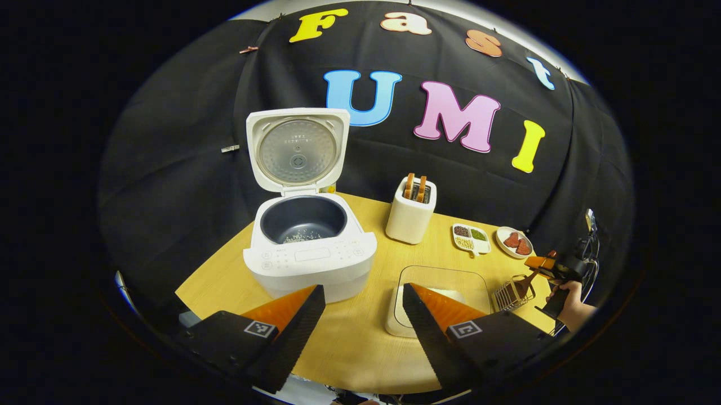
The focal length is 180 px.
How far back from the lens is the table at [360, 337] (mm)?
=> 279 millimeters
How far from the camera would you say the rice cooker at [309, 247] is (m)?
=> 0.264 meters
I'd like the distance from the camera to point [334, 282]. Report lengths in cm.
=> 26.6 centimeters
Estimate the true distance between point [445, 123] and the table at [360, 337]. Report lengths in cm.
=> 83.9 centimeters
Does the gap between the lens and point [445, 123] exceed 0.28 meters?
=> yes
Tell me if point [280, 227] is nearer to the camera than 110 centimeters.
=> yes
